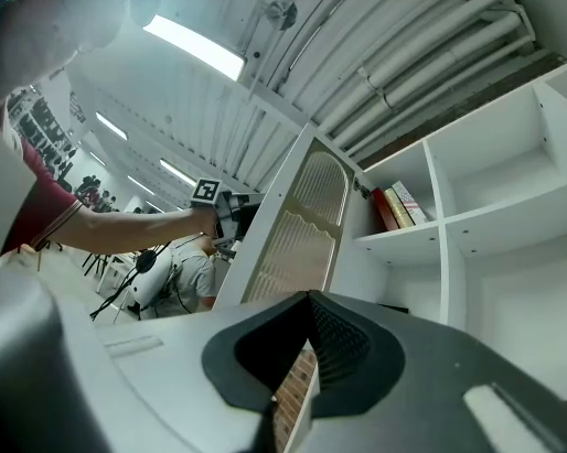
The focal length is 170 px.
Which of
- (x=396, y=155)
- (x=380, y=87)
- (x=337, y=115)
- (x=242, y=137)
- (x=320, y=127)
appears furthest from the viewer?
(x=242, y=137)

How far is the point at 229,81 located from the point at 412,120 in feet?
5.138

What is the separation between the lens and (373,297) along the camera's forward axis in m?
0.495

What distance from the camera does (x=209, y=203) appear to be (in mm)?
359

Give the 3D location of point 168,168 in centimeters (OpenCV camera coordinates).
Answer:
(-228.3, -107.7, 289.1)

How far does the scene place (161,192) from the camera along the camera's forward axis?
513.0 cm

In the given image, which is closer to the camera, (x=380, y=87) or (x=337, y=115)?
(x=380, y=87)

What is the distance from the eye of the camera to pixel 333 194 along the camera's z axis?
52.1 centimetres

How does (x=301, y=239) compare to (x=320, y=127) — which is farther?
(x=320, y=127)

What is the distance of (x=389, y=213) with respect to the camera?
47.5cm

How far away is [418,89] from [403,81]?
292 mm

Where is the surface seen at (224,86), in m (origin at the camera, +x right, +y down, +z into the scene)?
(-0.713, -1.510, 1.464)

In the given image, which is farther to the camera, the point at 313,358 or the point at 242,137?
the point at 242,137

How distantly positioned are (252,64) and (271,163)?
4.429ft

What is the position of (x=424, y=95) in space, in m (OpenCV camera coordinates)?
(0.821, -0.790, 0.598)

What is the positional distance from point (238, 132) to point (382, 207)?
215.5 centimetres

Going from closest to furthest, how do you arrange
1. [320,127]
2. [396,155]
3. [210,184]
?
[210,184], [396,155], [320,127]

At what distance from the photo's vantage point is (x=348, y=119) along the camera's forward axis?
4.231ft

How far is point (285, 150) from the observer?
203.2 centimetres

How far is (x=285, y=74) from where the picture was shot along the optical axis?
1161 mm

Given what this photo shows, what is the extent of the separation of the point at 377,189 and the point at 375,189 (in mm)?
12

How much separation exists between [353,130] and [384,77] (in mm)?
433

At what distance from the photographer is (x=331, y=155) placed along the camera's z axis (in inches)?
22.07
